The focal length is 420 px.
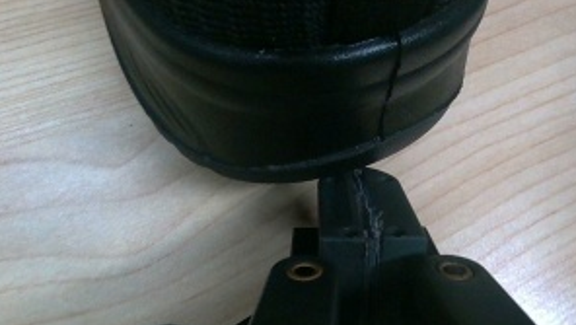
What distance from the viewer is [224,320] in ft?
0.354

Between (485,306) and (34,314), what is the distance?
0.344ft

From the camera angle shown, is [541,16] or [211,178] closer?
[211,178]

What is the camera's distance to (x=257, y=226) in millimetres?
116

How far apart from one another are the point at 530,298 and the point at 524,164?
0.134 feet

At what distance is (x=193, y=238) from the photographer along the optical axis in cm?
11.4

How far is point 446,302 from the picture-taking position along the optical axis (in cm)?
6.2

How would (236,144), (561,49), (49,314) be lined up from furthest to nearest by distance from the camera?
(561,49)
(49,314)
(236,144)

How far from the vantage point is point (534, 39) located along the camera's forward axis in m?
0.142

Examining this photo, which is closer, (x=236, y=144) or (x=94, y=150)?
(x=236, y=144)

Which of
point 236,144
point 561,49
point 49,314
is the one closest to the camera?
point 236,144

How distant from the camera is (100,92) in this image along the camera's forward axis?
0.127 metres

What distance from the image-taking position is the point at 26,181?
0.384ft

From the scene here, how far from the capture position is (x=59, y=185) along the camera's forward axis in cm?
11.7

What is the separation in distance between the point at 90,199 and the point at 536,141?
0.134 meters

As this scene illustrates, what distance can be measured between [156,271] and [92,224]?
21 mm

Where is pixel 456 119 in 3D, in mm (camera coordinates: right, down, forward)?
(53, -13, 130)

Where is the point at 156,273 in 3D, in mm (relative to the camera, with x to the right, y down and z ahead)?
(-34, 29, 111)

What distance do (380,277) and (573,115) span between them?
102mm

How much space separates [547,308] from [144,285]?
0.365 ft

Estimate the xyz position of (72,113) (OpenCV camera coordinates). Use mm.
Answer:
(-60, -14, 124)

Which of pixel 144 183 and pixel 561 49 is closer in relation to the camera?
pixel 144 183

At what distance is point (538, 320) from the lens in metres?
0.111
